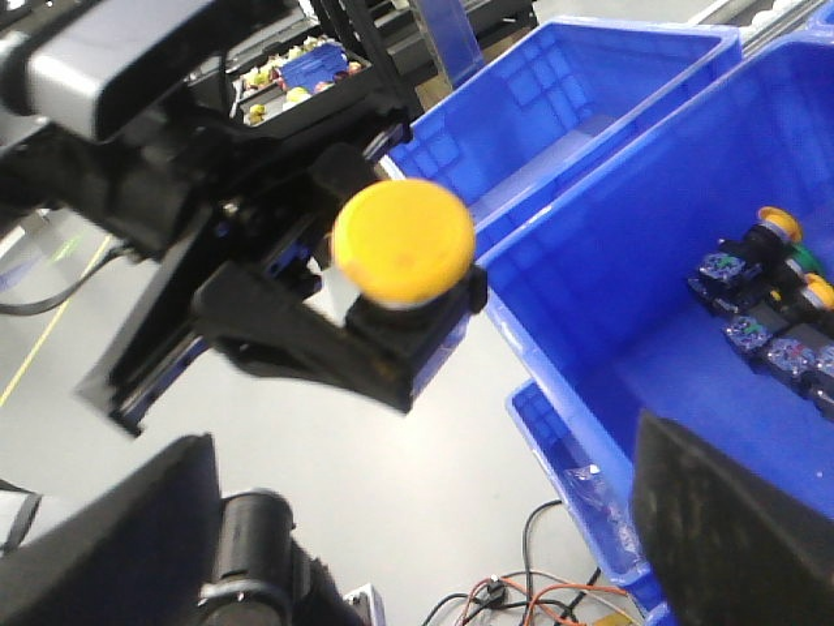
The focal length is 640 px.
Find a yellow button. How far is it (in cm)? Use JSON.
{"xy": [404, 234], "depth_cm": 17.1}
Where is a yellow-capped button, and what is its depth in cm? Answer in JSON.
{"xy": [769, 214], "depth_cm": 51.6}
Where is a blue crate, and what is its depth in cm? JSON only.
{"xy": [587, 84], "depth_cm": 92.5}
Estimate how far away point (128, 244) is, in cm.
24.8
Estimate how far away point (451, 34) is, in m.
0.941
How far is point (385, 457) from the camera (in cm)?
148.2
